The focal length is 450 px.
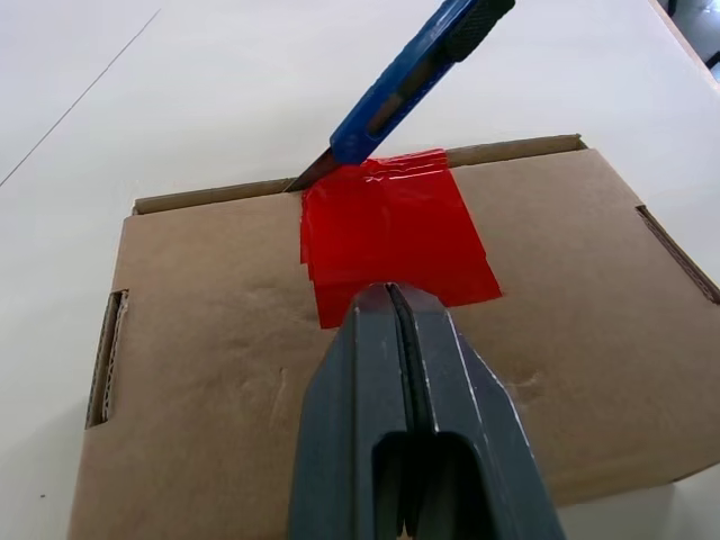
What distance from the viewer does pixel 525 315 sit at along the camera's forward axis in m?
0.110

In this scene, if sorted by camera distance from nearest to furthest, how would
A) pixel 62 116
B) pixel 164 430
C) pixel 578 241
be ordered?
pixel 164 430 → pixel 578 241 → pixel 62 116

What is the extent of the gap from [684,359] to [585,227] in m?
0.043

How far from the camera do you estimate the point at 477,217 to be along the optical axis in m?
0.129

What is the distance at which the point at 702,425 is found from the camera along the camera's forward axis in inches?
3.65

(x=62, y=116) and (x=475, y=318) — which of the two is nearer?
(x=475, y=318)

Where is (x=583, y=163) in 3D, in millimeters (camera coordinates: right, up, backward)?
(74, 35, -144)

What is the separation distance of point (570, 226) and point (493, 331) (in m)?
0.044

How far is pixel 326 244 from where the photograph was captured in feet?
0.402

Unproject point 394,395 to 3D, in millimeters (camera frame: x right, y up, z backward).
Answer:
(5, -17, -60)

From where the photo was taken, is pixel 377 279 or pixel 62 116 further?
pixel 62 116

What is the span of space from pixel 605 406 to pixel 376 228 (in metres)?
0.070

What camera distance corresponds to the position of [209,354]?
0.104 meters

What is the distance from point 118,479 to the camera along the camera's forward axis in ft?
0.289

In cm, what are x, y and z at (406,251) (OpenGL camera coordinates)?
(1.3, 0.5, -12.1)

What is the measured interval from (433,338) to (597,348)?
0.056 m

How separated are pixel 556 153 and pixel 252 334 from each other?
0.123 meters

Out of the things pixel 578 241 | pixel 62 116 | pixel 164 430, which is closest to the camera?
pixel 164 430

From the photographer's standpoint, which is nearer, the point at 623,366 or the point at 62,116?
the point at 623,366

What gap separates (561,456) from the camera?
0.292 feet

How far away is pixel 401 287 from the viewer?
0.293ft

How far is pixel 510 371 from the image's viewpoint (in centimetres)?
10.0
